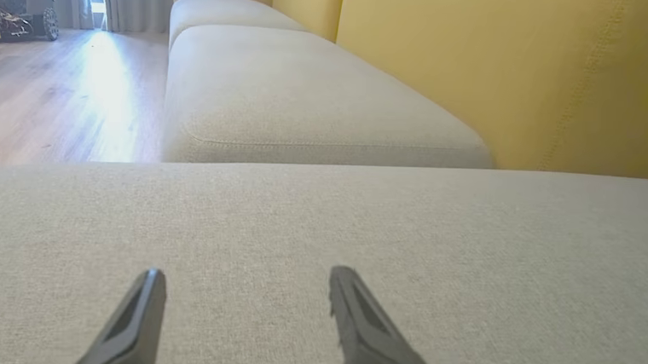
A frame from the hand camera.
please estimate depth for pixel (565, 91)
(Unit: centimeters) Looks like 74.6cm.
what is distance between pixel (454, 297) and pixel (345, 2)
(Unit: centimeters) roughly 153.3cm
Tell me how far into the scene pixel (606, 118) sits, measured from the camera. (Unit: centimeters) It's 75.0cm away.
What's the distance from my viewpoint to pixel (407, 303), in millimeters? 286mm.
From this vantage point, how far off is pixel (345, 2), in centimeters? Approximately 165.0cm.
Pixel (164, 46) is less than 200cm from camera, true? No
